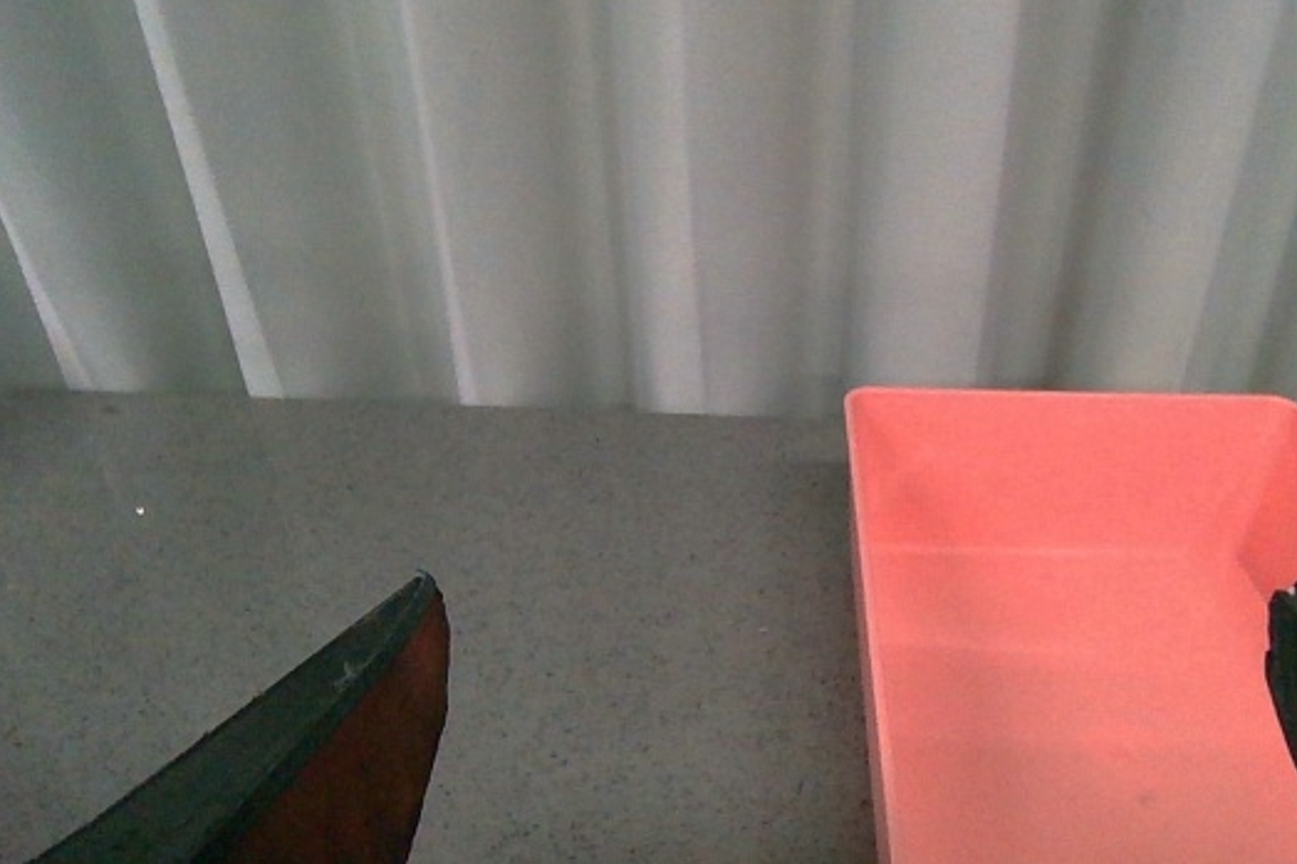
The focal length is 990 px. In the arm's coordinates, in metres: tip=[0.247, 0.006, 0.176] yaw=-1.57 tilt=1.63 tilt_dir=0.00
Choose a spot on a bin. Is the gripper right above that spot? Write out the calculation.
Bin: pixel (1082, 674)
Where the gripper would land: below the image
Gap right in the image ≈ 0.144 m
Gap up in the image ≈ 0.283 m
Image right, in the arm's axes = (cos(yaw), sin(yaw)) = (cos(-1.57), sin(-1.57)) = (0.001, -1.000)
Image up, in the arm's axes = (-sin(yaw), cos(yaw)) = (1.000, 0.001)
Move = gap right × image right + gap up × image up = 0.144 × (0.001, -1.000) + 0.283 × (1.000, 0.001) = (0.283, -0.144) m
New position = tip + move = (0.247, 0.006) + (0.283, -0.144) = (0.530, -0.138) m
Length of the move = √(0.283² + (-0.144)²) = 0.318 m
Lined up (within 0.02 m)? 0.318 ≥ 0.02, so no
